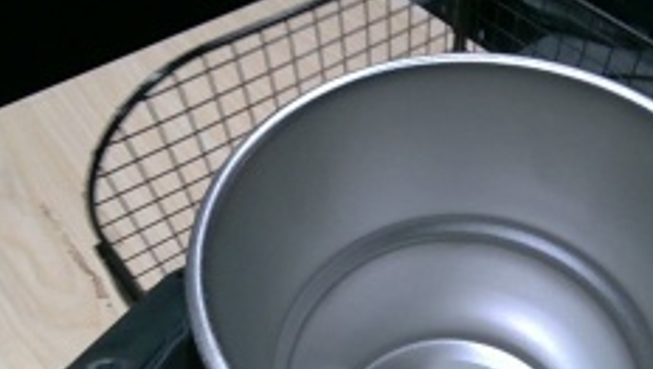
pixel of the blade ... blade not found
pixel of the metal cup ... x=491, y=316
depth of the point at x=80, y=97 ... 50 cm
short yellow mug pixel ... not in frame
